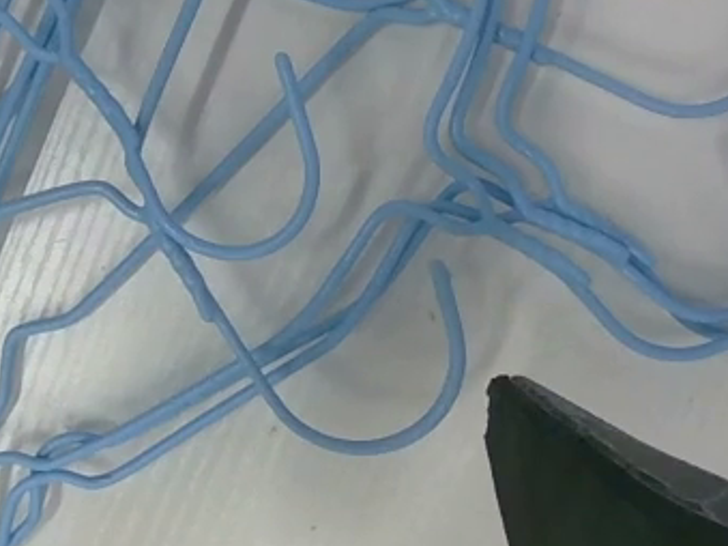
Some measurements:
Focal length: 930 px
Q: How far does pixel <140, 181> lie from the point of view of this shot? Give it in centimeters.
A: 26.8 centimeters.
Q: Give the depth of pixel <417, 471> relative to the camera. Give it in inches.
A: 10.9 inches.
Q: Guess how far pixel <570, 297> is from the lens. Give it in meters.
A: 0.275 meters.
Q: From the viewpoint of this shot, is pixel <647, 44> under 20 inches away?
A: Yes.
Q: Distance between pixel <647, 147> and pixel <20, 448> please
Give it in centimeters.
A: 20.3 centimeters.
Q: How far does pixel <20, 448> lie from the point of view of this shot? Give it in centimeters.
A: 27.3 centimeters.
